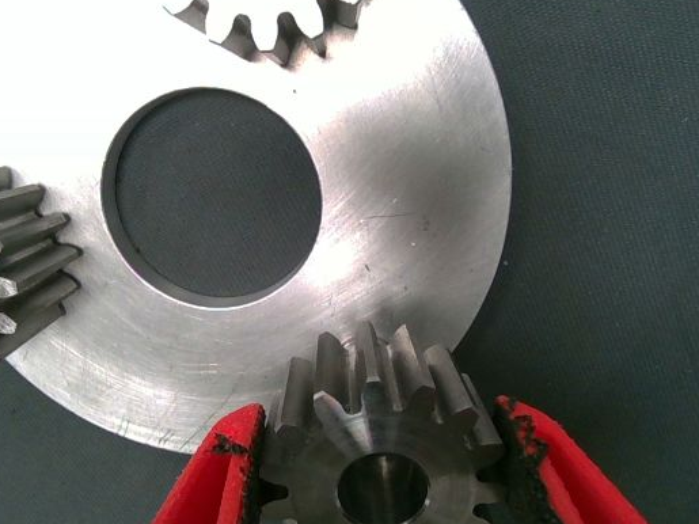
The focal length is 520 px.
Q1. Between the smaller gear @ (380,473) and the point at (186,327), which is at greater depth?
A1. the point at (186,327)

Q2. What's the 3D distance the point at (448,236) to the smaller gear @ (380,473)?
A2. 2.2 inches

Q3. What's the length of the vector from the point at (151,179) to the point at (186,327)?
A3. 1.4 inches

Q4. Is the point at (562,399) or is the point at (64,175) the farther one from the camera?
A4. the point at (562,399)

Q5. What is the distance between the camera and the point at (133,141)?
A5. 4.7 inches

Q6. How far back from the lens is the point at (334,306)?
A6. 4.9 inches

